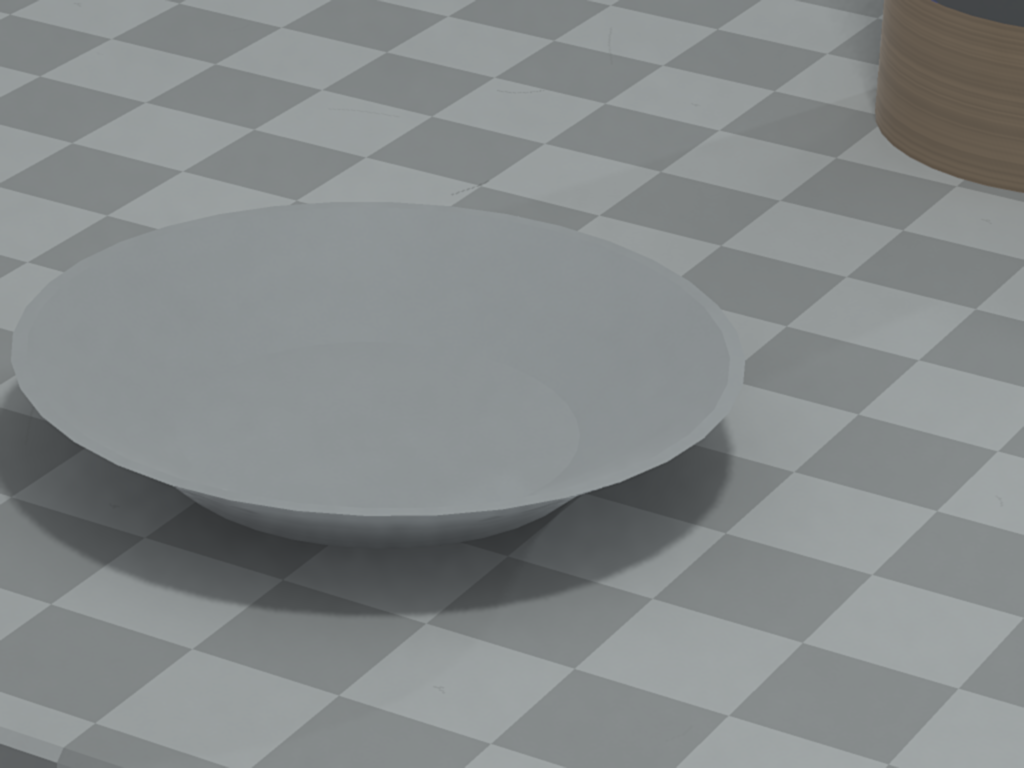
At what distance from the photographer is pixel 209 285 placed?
31.87 inches

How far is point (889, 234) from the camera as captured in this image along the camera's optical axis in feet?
2.89

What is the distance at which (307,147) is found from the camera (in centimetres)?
91.5

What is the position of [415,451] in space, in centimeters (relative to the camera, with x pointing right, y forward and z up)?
(-1.9, 76.6, -1.3)

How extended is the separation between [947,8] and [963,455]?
0.15 meters

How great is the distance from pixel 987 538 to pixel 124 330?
6.99 inches

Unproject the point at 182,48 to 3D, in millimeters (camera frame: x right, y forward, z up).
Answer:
(-81, 970, 83)

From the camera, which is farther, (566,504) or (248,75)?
(248,75)

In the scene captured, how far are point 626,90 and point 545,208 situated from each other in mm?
77

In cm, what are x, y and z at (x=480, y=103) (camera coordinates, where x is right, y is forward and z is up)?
(-0.8, 94.4, 6.7)

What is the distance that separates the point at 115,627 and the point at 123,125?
0.788ft

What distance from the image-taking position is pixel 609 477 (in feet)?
2.36

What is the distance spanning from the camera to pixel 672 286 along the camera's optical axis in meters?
0.80

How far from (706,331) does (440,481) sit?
0.215 feet

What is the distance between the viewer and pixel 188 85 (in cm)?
94.7

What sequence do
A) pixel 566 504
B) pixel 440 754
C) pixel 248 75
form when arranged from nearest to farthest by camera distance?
pixel 440 754
pixel 566 504
pixel 248 75

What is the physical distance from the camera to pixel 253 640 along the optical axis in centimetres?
70.5

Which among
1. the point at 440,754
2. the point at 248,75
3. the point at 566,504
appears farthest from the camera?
the point at 248,75

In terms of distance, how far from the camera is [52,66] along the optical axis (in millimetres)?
956

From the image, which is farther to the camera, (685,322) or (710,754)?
(685,322)

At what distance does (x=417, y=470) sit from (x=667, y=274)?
0.08 m

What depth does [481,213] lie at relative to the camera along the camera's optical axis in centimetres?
82.8

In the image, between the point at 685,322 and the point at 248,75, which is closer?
the point at 685,322
